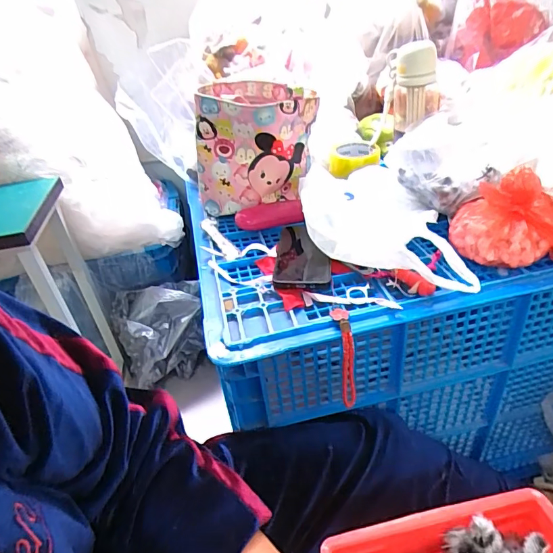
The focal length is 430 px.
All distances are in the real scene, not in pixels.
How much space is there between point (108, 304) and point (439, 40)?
1040mm

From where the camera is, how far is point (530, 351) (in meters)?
0.63

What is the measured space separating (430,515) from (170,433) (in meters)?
0.28

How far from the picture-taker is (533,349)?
0.63m

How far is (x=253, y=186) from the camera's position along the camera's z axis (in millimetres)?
732

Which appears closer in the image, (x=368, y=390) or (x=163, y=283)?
(x=368, y=390)

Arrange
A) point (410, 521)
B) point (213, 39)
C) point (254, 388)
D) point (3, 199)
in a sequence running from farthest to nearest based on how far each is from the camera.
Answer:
1. point (213, 39)
2. point (3, 199)
3. point (254, 388)
4. point (410, 521)

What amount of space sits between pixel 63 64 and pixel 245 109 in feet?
1.95

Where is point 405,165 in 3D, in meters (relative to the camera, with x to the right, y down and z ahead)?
(0.192, -0.164, 0.636)

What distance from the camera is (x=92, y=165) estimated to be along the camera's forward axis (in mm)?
936

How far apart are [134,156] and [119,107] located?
357mm

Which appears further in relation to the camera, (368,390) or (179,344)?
(179,344)

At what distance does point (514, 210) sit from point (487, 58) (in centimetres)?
65.0

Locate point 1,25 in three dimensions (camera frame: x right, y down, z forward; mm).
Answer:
(-553, -504, 861)

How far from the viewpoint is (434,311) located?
0.54 meters

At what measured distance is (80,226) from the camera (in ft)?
3.02

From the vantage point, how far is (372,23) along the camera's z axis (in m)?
1.00

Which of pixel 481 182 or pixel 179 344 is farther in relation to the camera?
pixel 179 344

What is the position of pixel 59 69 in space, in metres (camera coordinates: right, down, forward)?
(-0.490, -0.466, 0.967)

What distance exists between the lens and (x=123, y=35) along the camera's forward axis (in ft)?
3.68

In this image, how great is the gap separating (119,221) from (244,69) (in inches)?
17.45

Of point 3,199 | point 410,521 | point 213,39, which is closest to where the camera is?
point 410,521

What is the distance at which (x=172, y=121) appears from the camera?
2.764 ft
